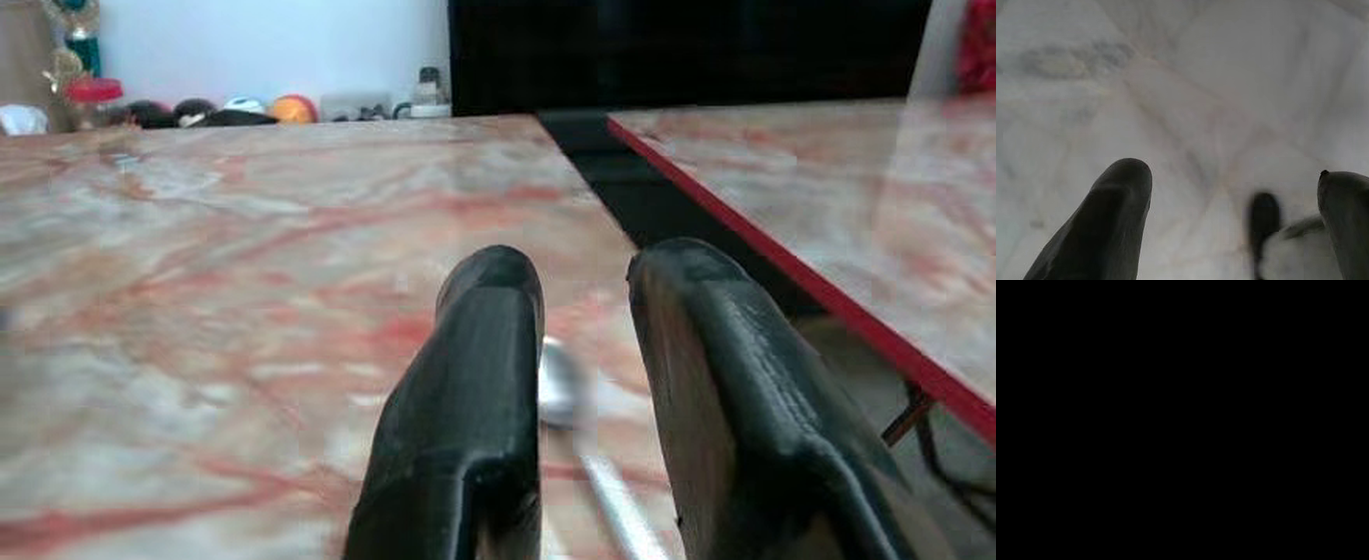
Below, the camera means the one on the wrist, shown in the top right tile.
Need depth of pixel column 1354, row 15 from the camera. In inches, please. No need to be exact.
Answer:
Depth: 24 in.
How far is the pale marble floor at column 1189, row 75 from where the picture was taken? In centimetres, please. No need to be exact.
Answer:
Estimated at 67 cm.
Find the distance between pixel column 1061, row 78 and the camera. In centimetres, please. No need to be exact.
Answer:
73 cm.
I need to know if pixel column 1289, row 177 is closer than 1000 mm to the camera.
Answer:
Yes
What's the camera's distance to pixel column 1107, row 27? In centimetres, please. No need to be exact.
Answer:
Depth: 71 cm.
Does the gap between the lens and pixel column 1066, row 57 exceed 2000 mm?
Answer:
No
